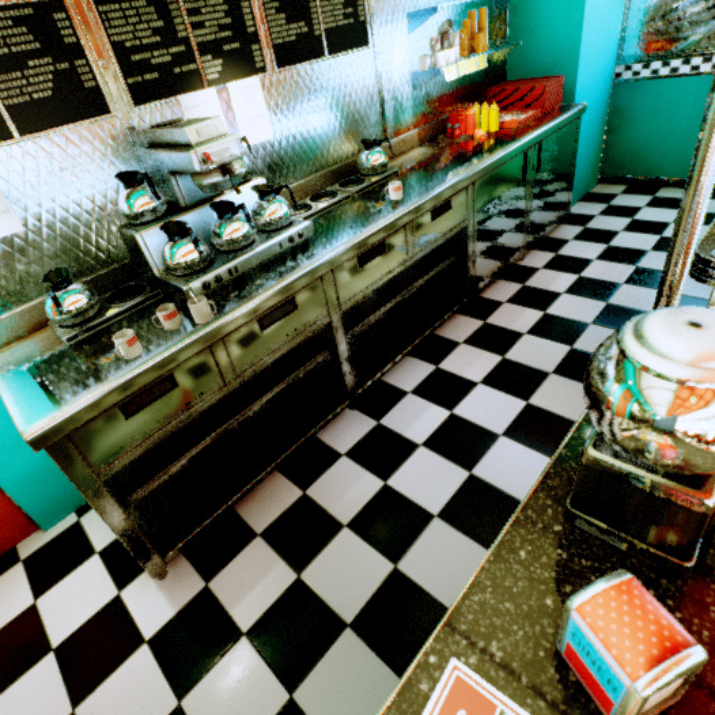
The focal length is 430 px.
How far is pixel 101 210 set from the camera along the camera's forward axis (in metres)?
2.19

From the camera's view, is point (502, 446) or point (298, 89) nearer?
point (502, 446)

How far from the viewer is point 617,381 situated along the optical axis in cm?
73

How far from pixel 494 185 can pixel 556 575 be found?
3111 mm

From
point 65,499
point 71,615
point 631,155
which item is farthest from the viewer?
point 631,155

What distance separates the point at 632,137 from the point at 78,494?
6328mm

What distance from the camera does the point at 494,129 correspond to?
3.80m

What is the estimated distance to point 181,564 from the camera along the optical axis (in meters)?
2.28

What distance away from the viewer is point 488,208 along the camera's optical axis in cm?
343

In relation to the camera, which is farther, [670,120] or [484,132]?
[670,120]

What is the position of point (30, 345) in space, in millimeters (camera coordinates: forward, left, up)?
(2027, 1599, 60)

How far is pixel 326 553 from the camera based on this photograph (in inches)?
87.5

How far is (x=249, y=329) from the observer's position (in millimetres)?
2097

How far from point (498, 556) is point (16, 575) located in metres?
2.73

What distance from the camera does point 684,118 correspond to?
4633 millimetres

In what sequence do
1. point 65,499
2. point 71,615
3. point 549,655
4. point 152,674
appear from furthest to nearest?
point 65,499 > point 71,615 > point 152,674 > point 549,655

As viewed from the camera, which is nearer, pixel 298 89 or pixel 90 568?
pixel 90 568

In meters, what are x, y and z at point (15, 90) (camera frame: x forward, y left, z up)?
(1.78, 1.51, 1.18)

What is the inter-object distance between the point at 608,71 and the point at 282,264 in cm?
460

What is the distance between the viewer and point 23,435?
1.50 m

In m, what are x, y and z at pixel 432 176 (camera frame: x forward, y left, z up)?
(3.10, -0.53, 1.31)

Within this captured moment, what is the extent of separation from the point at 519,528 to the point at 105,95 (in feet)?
8.30

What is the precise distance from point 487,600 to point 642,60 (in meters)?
5.78
